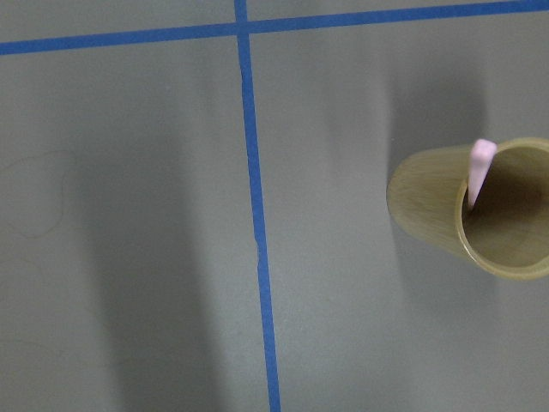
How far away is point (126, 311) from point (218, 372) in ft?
0.328

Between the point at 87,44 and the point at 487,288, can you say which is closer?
the point at 87,44

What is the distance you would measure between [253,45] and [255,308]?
0.229m

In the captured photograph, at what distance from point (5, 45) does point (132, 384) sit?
314mm

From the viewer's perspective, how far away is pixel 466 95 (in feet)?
1.122

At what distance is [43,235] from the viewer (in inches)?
13.66

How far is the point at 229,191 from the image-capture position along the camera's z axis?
1.137 feet

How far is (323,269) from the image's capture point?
1.166 ft

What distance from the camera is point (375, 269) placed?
1.168 feet

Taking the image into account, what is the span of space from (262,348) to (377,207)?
0.164 m

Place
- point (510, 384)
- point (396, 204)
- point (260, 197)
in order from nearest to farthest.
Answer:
point (396, 204) → point (260, 197) → point (510, 384)

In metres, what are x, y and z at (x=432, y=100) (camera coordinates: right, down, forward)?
(0.135, -0.090, 0.342)

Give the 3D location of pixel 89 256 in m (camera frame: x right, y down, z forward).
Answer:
(-0.164, 0.045, 0.350)

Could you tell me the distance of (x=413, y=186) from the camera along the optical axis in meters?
0.289

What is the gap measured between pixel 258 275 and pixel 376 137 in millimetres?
159

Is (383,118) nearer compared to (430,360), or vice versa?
(383,118)

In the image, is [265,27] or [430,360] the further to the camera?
[430,360]

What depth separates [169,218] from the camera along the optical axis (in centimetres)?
34.8

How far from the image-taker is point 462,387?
36.9cm

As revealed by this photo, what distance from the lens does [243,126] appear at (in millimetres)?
341

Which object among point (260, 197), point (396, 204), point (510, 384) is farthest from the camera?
point (510, 384)

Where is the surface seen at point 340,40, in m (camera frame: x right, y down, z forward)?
(0.055, -0.138, 0.335)

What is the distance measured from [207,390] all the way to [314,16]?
0.344 metres
